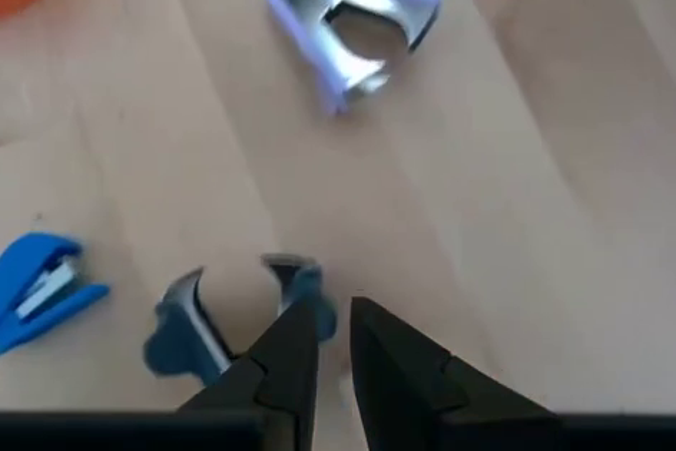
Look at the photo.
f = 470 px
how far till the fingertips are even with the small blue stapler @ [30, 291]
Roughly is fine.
around 3cm

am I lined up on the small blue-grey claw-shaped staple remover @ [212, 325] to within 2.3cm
nope

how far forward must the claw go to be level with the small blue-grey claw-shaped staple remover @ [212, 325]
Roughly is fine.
around 3cm

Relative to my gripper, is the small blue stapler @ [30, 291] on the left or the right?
left

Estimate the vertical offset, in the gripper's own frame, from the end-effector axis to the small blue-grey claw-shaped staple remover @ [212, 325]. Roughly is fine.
down 2cm

